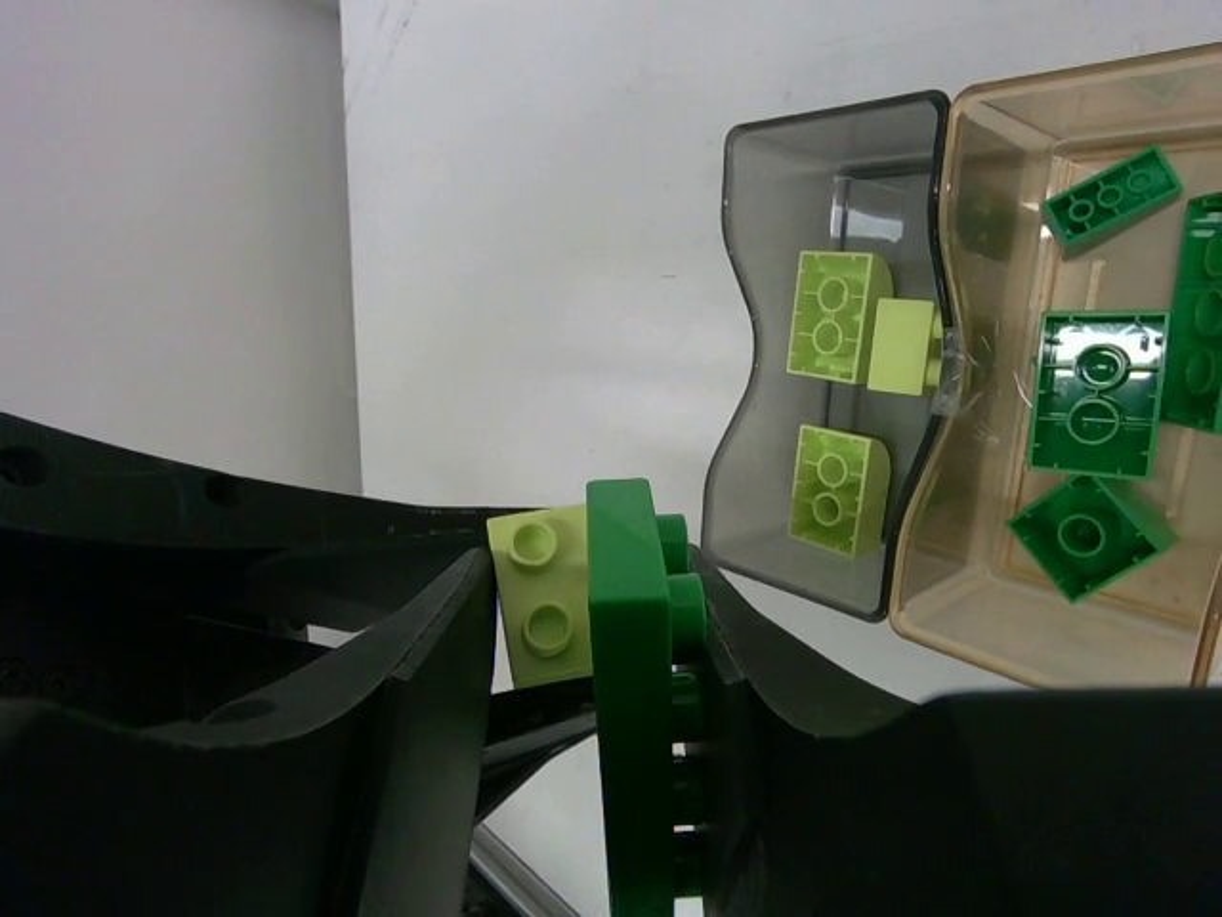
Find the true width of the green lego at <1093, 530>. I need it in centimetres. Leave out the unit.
3.4
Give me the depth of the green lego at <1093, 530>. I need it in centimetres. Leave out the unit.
22.6
